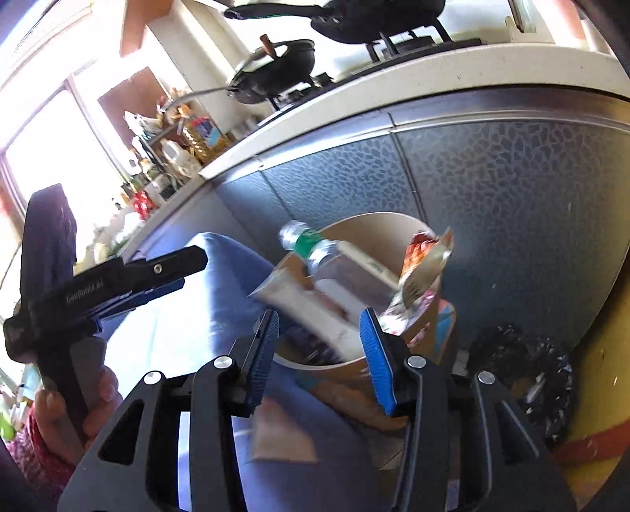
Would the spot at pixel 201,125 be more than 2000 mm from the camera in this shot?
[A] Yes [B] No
B
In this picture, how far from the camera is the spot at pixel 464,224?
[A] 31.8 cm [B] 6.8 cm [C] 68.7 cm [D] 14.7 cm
A
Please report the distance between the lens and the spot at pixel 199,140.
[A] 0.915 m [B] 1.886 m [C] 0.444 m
A
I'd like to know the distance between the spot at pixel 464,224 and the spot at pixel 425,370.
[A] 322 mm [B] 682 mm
A
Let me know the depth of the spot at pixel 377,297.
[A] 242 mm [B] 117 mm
A
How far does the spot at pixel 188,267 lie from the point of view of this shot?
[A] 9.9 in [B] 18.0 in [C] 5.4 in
C
